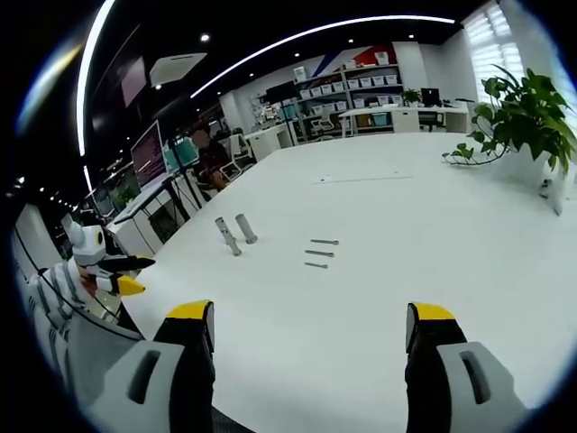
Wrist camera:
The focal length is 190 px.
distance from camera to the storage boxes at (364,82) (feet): 12.2
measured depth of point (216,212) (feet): 2.0
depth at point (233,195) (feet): 2.3
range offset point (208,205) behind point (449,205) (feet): 1.3
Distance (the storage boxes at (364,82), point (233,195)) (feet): 16.1
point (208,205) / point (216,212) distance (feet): 0.4
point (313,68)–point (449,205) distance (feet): 18.6
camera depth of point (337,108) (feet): 14.6
